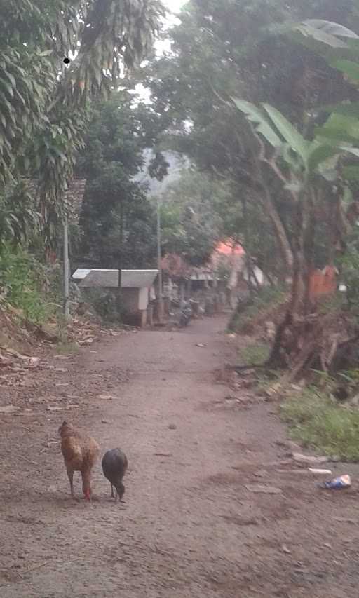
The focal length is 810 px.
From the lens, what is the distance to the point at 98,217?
28.8 m

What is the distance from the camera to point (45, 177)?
11.7 m

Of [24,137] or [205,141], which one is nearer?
[24,137]

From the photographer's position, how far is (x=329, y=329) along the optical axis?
10711 millimetres

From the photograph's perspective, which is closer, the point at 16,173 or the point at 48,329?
the point at 16,173

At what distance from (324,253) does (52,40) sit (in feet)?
32.4

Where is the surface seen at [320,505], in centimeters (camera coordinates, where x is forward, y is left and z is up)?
(552, -97, -142)

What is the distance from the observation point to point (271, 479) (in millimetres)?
6223

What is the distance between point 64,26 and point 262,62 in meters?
6.79

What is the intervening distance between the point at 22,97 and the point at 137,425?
3.81m

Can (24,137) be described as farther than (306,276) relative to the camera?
No

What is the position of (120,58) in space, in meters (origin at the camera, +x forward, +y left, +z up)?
(11.37, 0.83, 3.40)

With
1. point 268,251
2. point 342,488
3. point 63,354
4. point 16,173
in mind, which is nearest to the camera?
point 342,488

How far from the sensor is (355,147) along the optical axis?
9492 millimetres

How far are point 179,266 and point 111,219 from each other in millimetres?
13800

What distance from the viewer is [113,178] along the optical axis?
27297 mm

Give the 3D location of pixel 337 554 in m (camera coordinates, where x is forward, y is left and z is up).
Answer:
(4.50, -0.88, -1.43)

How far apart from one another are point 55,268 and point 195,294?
30.8m

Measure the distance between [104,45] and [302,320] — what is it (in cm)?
468

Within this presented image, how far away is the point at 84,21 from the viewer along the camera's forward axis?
11.1 meters

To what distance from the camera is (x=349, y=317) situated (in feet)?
34.1

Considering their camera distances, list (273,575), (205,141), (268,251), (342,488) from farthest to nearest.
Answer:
(268,251) > (205,141) > (342,488) > (273,575)

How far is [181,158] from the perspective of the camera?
76.9ft
